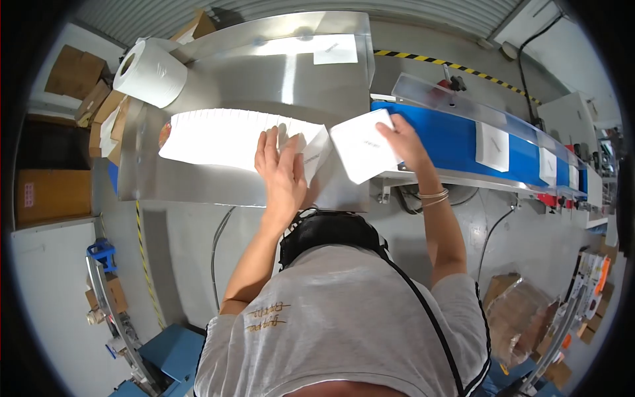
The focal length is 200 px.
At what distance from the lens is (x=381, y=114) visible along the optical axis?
0.350m

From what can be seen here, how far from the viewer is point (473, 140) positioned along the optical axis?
0.423m

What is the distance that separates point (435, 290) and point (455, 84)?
0.450 meters

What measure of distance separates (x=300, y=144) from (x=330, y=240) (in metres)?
0.218

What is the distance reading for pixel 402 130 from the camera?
0.357 metres

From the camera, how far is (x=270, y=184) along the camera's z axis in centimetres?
30.7

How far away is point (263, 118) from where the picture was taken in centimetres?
34.5

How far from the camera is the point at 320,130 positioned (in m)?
0.345

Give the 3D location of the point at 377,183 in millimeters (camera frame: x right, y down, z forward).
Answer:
(358, -140, 1288)

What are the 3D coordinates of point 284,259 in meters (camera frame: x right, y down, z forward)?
(-0.086, 0.124, 0.452)

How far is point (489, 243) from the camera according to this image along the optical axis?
4.113 feet

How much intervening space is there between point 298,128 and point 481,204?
1547mm

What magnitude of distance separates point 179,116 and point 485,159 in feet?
2.564

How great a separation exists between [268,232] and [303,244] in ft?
0.460

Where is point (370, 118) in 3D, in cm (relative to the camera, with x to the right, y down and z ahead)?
(9.2, -16.6, 35.9)

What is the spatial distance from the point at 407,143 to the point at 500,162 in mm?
355

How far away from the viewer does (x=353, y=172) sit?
419mm

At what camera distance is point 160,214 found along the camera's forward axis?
55.68 inches
